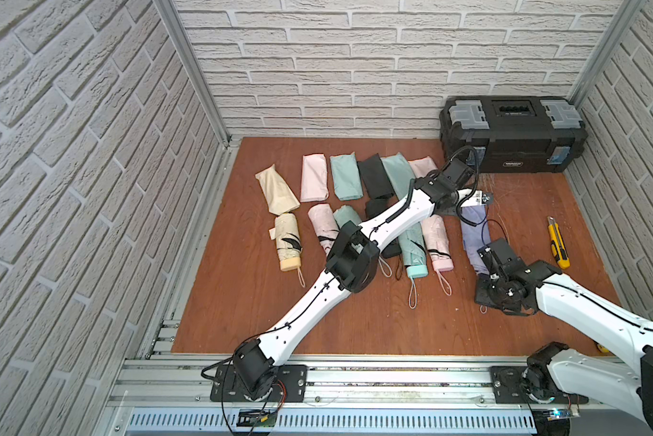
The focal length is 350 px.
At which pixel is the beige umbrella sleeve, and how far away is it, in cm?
(279, 197), 104.0 cm
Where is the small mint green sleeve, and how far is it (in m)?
(402, 174), 1.121 m
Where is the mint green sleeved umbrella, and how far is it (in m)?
(345, 173), 1.117 m
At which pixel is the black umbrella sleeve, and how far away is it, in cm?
(375, 180), 109.8 cm
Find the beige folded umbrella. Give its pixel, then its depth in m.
(285, 233), 0.947 m
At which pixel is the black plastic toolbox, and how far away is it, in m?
(531, 134), 1.020 m
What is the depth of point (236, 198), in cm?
107.4
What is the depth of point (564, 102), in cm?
109.6
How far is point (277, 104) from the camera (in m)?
1.16
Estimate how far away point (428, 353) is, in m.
0.80
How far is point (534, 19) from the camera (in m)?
0.95
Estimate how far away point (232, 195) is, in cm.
108.1
